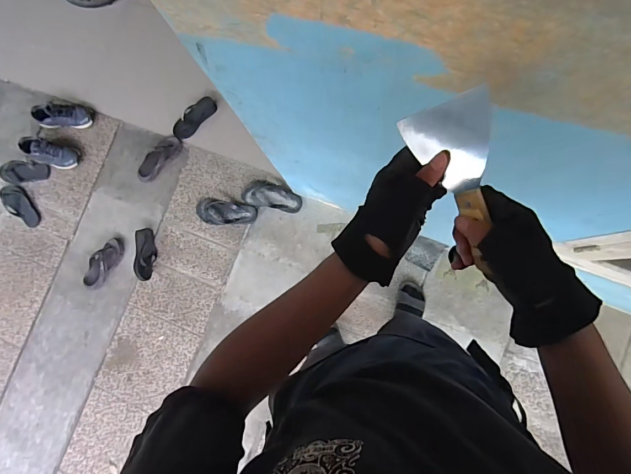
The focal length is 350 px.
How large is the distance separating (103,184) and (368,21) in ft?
5.98

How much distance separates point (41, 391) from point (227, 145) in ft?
4.91

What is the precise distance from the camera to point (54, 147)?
5.766ft

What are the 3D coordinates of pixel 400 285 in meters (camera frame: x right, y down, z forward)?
(0.360, 0.208, 1.490)

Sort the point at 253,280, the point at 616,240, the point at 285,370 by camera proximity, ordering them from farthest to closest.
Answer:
1. the point at 253,280
2. the point at 616,240
3. the point at 285,370

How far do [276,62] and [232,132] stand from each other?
1.20m

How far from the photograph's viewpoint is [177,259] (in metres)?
1.68

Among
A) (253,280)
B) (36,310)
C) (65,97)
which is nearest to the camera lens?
(253,280)

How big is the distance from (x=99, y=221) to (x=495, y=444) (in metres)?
1.96

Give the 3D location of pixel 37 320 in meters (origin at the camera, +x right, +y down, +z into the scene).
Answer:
(-1.385, 0.417, 1.746)

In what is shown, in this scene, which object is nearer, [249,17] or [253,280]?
[249,17]

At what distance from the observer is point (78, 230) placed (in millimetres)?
1770

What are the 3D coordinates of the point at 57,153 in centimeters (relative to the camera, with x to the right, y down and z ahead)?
(-129.9, -42.1, 176.2)

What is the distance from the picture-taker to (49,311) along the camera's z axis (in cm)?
172.9

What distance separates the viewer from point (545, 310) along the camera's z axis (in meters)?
0.35

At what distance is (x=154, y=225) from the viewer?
1672mm

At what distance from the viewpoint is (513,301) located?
0.38 meters

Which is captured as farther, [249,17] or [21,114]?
[21,114]

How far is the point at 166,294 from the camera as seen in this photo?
1667 millimetres

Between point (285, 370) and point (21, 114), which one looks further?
point (21, 114)

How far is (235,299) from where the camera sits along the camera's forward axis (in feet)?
5.21

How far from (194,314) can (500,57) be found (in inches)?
62.41

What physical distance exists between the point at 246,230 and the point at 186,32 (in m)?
1.15
